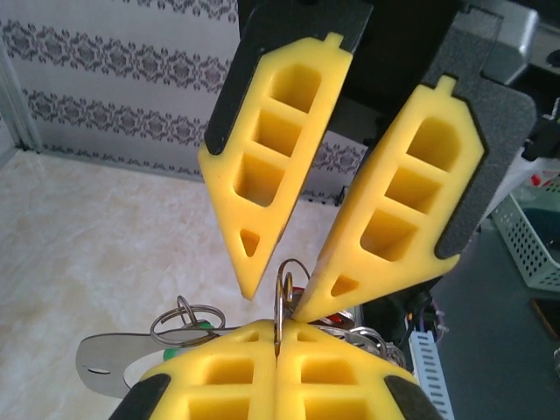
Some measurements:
How far into the scene is point (521,314), counting from the camera?
A: 331 mm
B: 610 mm
Answer:
B
What depth does the camera see point (200,18) at?
A: 2341 mm
B: 1164 mm
C: 579 mm
Answer:
C
Guess how far point (268,307) is from the lens.
A: 551 mm
B: 332 mm
Answer:
A
Depth of point (449,290) from the viewer?
A: 626 mm
B: 359 mm
Answer:
A
I want the one farther from the camera, point (115,29) or point (277,197).
A: point (115,29)
B: point (277,197)
Answer:
A
Estimate the distance between the camera and point (351,263).
A: 19 mm
B: 81 mm
C: 39 mm
D: 168 mm
Answer:
B
If you stretched a string from point (521,314) straight to point (200,18), how long would it be?
A: 2657 mm
B: 764 mm
C: 410 mm
D: 1425 mm
Answer:
B
Please determine how far apart point (277,197) and point (449,290) are.
A: 1168 mm
B: 647 mm
Answer:
B
